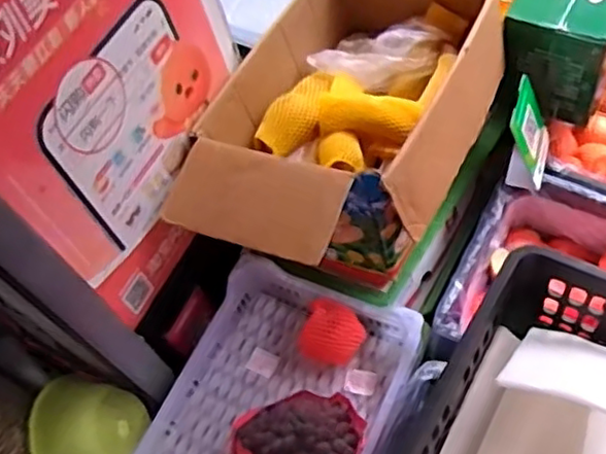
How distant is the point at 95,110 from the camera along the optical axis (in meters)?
0.849

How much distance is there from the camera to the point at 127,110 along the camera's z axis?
35.41 inches

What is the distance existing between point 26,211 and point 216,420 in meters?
0.461

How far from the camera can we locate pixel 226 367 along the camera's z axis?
1118 millimetres

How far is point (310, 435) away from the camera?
2.976 feet

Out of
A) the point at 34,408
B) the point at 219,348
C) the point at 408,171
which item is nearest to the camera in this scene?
the point at 408,171

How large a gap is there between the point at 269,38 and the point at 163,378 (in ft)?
1.949

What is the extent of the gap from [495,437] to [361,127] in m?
0.542

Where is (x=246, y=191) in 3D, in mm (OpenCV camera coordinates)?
(-74, -46, 920)

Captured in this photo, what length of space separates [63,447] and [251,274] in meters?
0.384

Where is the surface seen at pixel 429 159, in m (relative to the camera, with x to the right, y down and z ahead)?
(0.176, -0.094, 0.928)

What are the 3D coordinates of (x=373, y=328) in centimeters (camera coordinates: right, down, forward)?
(11.6, 16.8, 108.6)

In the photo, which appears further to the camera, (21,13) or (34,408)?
(34,408)

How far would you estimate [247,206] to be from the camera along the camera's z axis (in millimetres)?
913

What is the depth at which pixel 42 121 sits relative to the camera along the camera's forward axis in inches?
30.65

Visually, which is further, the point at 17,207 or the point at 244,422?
the point at 244,422

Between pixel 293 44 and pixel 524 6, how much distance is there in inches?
15.33

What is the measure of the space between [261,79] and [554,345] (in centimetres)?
65.1

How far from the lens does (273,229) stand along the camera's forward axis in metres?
0.881

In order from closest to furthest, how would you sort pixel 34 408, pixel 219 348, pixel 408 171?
1. pixel 408 171
2. pixel 34 408
3. pixel 219 348

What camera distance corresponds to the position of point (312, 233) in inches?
33.41

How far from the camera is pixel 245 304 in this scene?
3.723 feet

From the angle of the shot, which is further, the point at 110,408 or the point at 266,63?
the point at 266,63
